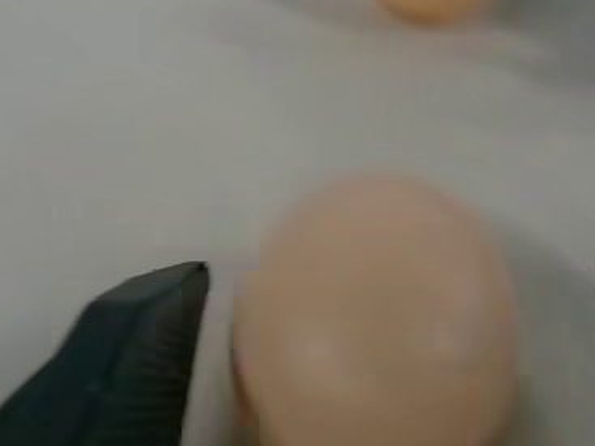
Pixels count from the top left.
please estimate depth for the loose egg at (376, 338)
Roughly is fine.
It's roughly 9 centimeters from the lens.
What depth would a depth sensor at the camera report for the spot at pixel (117, 351)? Roughly is fine.
The depth is 7 centimeters.
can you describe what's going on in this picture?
it's a blurry close-up of a smooth, rounded peachy-tan object on a pale grey surface, with part of a gripper finger at the lower left. a bit of another rounded, orange-ish thing shows at the top edge.
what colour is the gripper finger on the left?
it's a dark, nearly black colour.
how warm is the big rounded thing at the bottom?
can't tell from a photo
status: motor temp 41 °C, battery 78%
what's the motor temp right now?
41 °C
Camera-to-spot at pixel (328, 310) range? Roughly is fine.
The spot at pixel (328, 310) sits about 9 centimeters away.
What's the camera depth reading for the spot at pixel (355, 435)? Roughly is fine.
It's 9 centimeters away.
